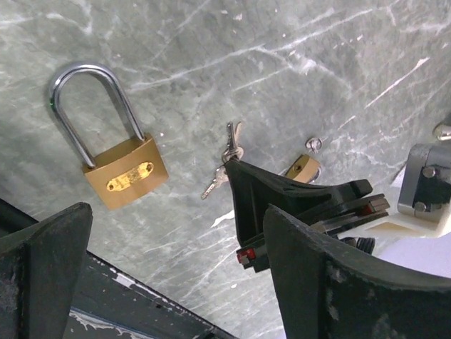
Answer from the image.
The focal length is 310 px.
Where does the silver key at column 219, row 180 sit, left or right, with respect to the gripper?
Right
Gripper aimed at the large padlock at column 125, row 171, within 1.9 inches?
Nope
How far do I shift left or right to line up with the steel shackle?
1.9 inches to the left
